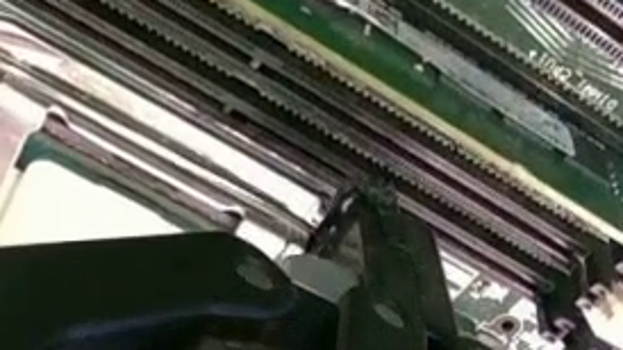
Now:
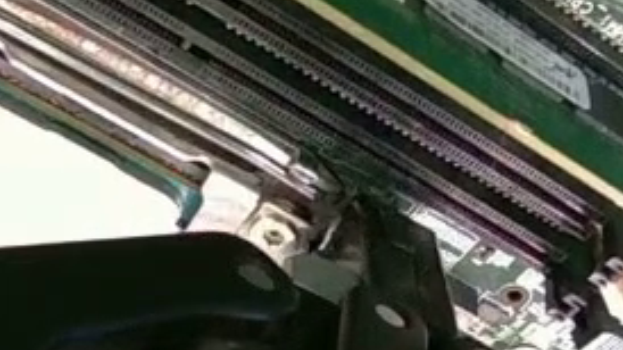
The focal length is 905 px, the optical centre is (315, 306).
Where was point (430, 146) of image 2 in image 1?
[435, 193]
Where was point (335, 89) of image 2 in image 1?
[352, 146]
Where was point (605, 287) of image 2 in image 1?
[590, 310]
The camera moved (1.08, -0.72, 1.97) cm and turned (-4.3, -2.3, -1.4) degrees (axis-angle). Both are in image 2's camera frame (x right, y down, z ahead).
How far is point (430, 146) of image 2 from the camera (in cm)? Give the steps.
In image 1: (435, 193)
Lens distortion: small
Without the rotation = (435, 193) rotated by (4.3, 2.3, 1.4) degrees = (478, 126)
Parallax in x = 478 - 430 = 48 px
Pixels from centre = 478 - 315 = 163 px
Depth = (focal length * move right - pixels from centre * move ahead) / parallax = (905 * 1.08 - 163 * 1.97) / 48 = (977.4 - 321.11) / 48 = 656.29 / 48 = 13.7 cm
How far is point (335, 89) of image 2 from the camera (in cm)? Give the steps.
In image 1: (352, 146)
Lens distortion: small
Without the rotation = (352, 146) rotated by (4.3, 2.3, 1.4) degrees = (394, 76)
Parallax in x = 394 - 335 = 59 px
Pixels from centre = 394 - 315 = 79 px
Depth = (focal length * move right - pixels from centre * move ahead) / parallax = (905 * 1.08 - 79 * 1.97) / 59 = (977.4 - 155.63) / 59 = 821.77 / 59 = 13.9 cm
